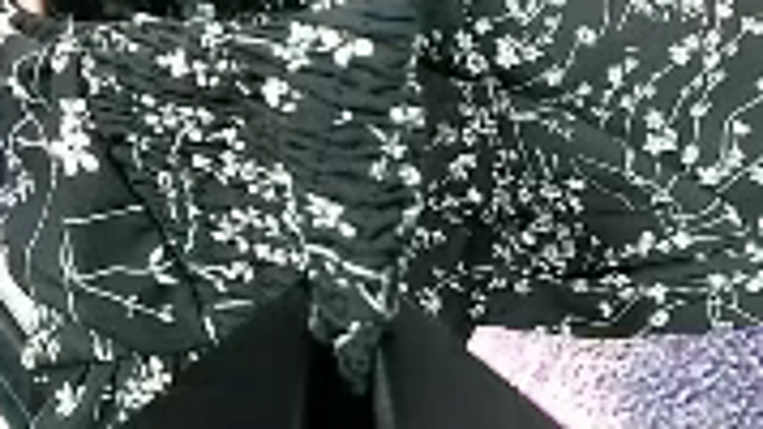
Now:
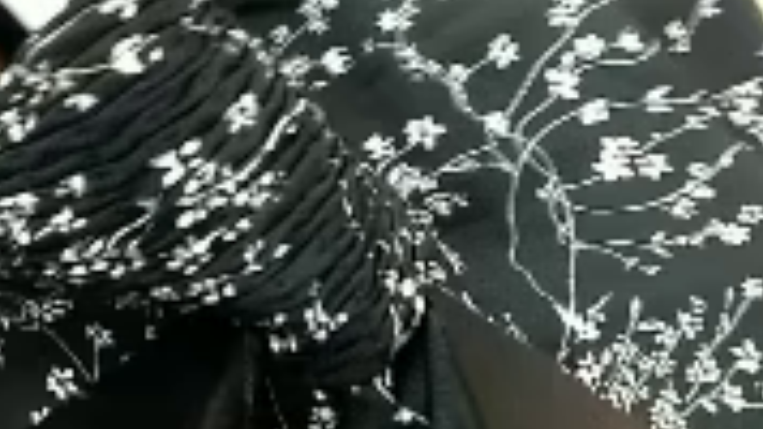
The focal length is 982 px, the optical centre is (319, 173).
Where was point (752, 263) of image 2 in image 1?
out of view
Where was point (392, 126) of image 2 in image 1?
out of view
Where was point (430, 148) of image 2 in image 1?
out of view
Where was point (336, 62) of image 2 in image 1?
out of view
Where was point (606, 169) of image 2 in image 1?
out of view
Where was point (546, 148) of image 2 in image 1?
out of view
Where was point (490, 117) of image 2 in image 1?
out of view
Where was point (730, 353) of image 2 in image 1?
out of view
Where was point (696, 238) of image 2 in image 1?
out of view
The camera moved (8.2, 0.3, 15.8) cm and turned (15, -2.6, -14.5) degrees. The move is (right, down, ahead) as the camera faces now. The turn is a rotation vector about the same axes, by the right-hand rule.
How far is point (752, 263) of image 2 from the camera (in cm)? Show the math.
In image 1: out of view, so can't triangulate
Estimated depth ≈ 25.2 cm
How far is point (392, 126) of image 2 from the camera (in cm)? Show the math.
In image 1: out of view, so can't triangulate
Estimated depth ≈ 27.2 cm
